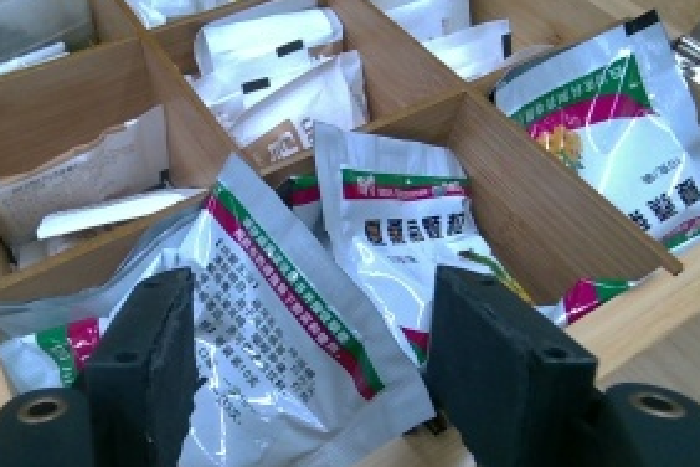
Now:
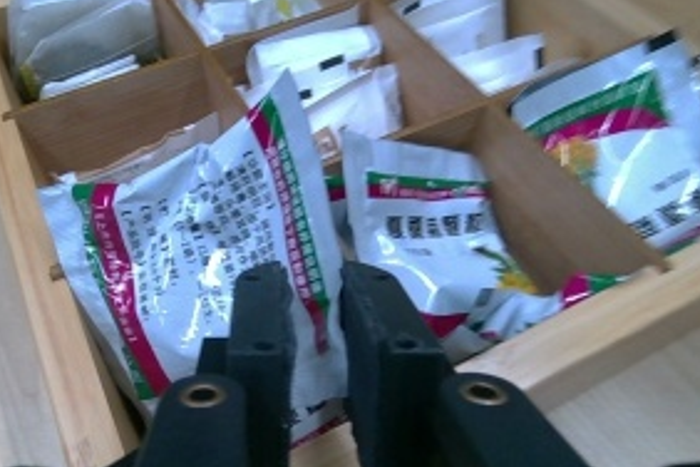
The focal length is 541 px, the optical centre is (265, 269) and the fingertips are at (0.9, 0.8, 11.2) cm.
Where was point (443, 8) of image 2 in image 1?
out of view
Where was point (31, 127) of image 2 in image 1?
out of view
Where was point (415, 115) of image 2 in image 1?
[382, 107]
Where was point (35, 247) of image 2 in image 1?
out of view
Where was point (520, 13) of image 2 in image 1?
out of view
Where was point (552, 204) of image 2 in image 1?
[540, 200]
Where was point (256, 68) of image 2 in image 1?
[206, 53]
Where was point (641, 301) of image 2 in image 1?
[657, 308]
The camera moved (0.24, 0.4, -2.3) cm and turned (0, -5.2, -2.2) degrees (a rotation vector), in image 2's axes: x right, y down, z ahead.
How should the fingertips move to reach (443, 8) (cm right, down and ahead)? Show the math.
Same point in image 1: out of view, so can't triangulate
Depth by eye ~ 21.4 cm
Right of the camera = (x - centre x) * depth / focal length = (443 - 265) * 21.4 / 541 = 7.0 cm
Down from the camera = (y - centre y) * depth / focal length = (8 - 269) * 21.4 / 541 = -10.3 cm
Offset = (right, down, depth) - fingertips = (7.0, -10.3, 21.4) - (0.9, 0.8, 11.2) = (6.1, -11.1, 10.2) cm
Between the fingers? no
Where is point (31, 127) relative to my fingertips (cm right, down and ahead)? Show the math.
Same point in image 1: out of view, so can't triangulate
Depth by eye ~ 18.2 cm
Right of the camera = (x - centre x) * depth / focal length = (31 - 265) * 18.2 / 541 = -7.9 cm
Down from the camera = (y - centre y) * depth / focal length = (127 - 269) * 18.2 / 541 = -4.8 cm
Offset = (right, down, depth) - fingertips = (-7.9, -4.8, 18.2) - (0.9, 0.8, 11.2) = (-8.8, -5.6, 7.0) cm
Between the fingers? no
